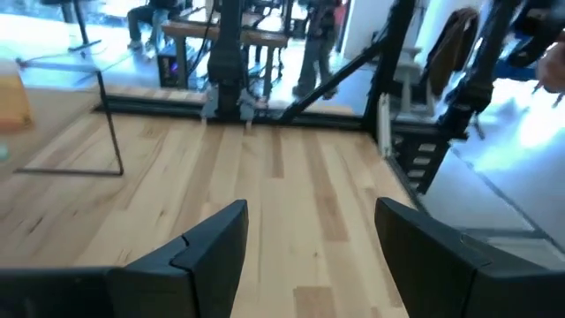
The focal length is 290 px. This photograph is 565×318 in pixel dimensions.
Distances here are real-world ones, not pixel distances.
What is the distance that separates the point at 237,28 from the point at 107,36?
4.084 meters

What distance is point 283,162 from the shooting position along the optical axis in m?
0.583

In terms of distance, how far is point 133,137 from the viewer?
595 mm

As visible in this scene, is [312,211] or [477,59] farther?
[477,59]

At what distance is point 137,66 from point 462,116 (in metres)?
3.602

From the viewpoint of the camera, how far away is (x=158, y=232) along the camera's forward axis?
1.292 feet

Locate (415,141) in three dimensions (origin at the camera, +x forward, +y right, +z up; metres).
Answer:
(0.773, 0.352, 0.054)

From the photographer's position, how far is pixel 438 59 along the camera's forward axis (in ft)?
6.812

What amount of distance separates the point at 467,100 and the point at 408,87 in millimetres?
1466

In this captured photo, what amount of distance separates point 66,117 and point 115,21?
4.213 metres

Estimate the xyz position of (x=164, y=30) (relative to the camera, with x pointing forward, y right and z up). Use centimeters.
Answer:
(177.2, -75.5, 82.0)

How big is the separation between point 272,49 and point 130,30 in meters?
2.625

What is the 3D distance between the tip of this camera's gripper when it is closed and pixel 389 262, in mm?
32

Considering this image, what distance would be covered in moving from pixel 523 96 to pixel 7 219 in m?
6.197

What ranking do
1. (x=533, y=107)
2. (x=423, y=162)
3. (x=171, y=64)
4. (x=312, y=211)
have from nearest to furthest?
1. (x=312, y=211)
2. (x=423, y=162)
3. (x=171, y=64)
4. (x=533, y=107)

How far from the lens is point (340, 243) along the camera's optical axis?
16.47 inches

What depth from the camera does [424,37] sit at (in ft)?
11.473

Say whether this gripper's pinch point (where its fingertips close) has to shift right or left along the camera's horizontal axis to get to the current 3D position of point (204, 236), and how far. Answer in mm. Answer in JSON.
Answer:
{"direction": "left", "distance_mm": 31}

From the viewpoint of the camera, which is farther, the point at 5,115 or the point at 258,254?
the point at 258,254

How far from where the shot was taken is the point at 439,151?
788 millimetres

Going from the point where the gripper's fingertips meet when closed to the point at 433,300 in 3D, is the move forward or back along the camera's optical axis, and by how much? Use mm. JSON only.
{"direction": "back", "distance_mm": 38}

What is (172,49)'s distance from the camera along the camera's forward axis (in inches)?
96.85

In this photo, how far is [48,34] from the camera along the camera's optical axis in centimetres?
375.8

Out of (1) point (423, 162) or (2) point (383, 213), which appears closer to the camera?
(2) point (383, 213)

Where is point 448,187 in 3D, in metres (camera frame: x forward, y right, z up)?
(2.209, 1.263, -0.201)

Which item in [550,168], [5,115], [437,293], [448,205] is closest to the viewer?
[437,293]

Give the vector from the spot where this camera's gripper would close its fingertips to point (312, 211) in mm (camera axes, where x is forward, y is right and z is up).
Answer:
(360, 35, -62)
